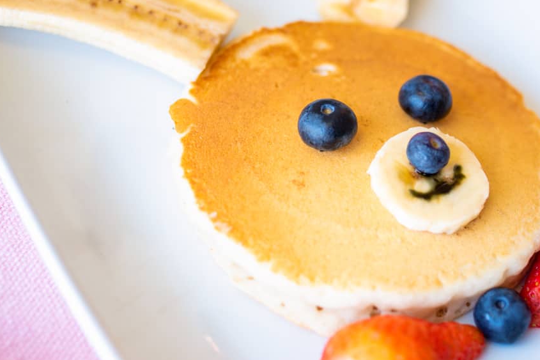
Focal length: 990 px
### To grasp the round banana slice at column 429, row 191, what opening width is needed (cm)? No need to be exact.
3 cm, roughly.

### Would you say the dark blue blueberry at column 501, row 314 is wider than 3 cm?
nope

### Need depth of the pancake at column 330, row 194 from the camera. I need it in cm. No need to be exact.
Roughly 26 cm from the viewpoint.

